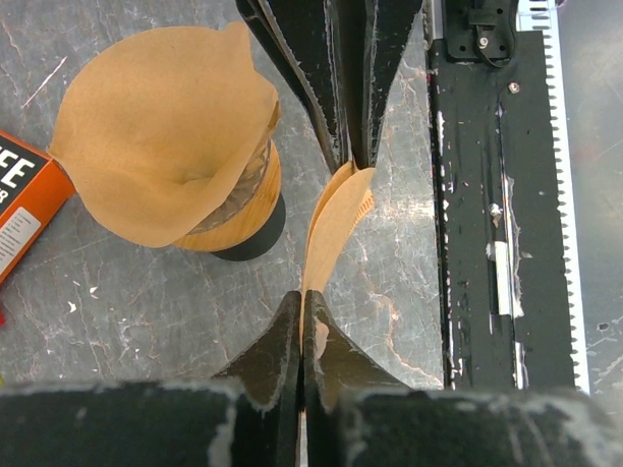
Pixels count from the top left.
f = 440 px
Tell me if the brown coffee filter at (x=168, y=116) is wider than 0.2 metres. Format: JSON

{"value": false}

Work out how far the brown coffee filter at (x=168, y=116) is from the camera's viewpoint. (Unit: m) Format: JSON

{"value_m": 0.244}

